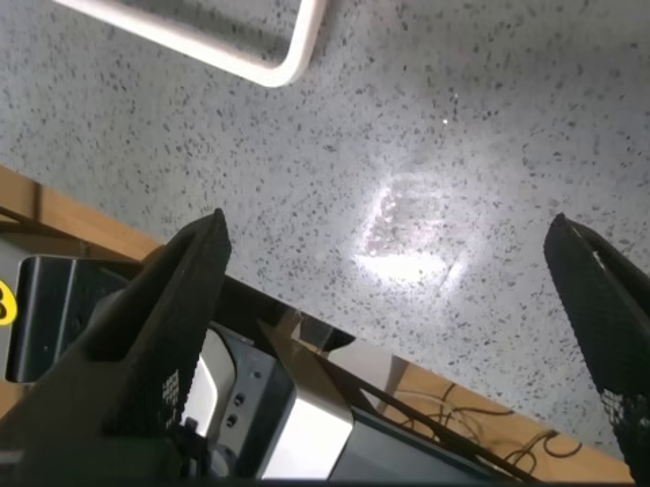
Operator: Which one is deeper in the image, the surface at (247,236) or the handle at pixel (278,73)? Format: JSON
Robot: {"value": "surface at (247,236)"}
